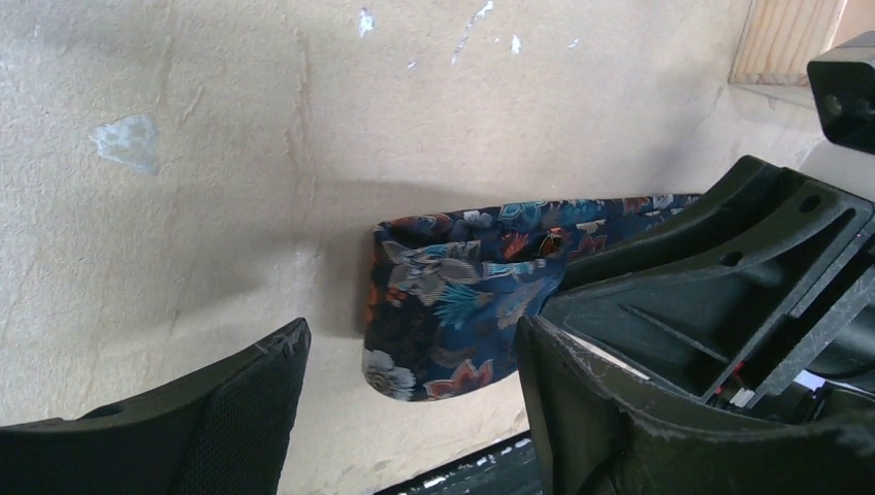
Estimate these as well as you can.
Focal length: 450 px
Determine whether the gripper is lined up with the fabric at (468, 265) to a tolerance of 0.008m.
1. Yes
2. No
2
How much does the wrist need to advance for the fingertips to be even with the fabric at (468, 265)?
20mm
